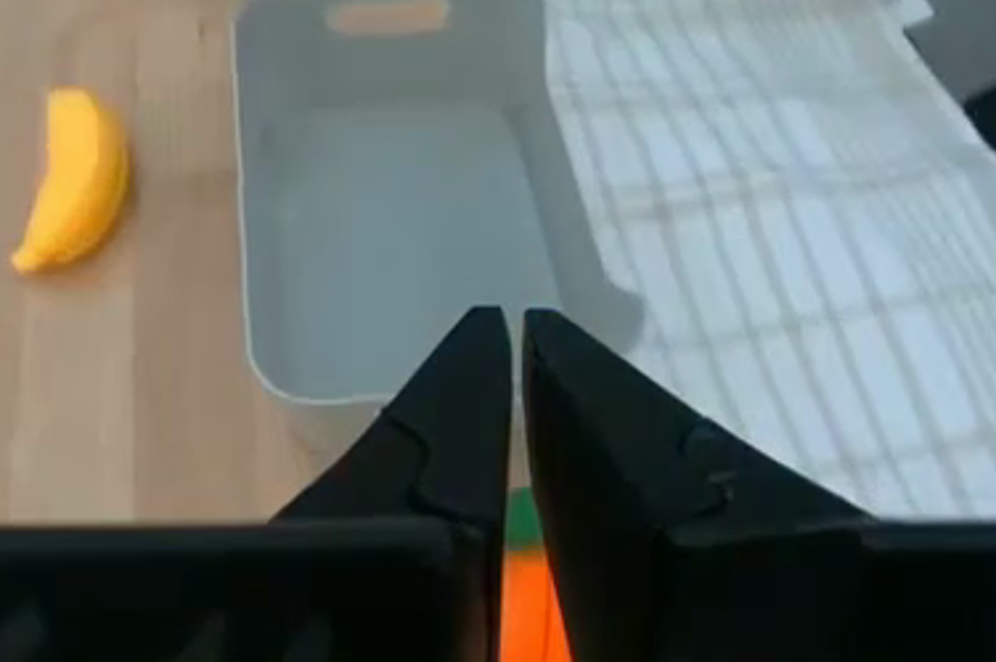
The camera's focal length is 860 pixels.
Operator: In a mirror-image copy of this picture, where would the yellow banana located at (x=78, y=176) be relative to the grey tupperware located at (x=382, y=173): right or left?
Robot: right
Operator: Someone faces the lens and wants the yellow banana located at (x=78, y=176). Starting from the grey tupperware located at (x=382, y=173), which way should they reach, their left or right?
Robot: right
